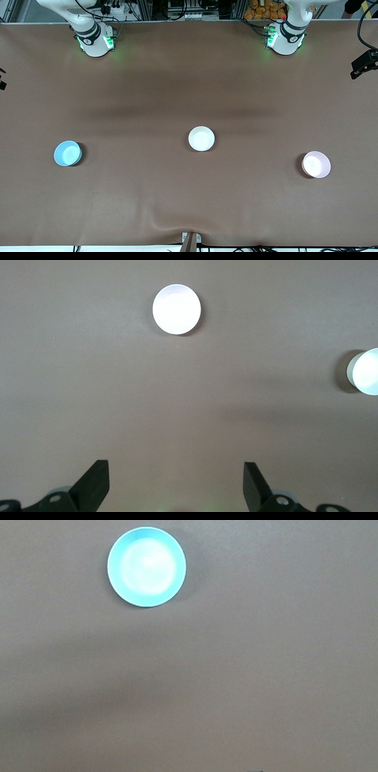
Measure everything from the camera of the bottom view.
### how wide is the blue bowl near x=146, y=567, more than 9 cm?
yes

### Quick one: depth of the blue bowl near x=146, y=567? A rough figure will do. Use a full sentence.
The blue bowl near x=146, y=567 is at a depth of 60 cm.

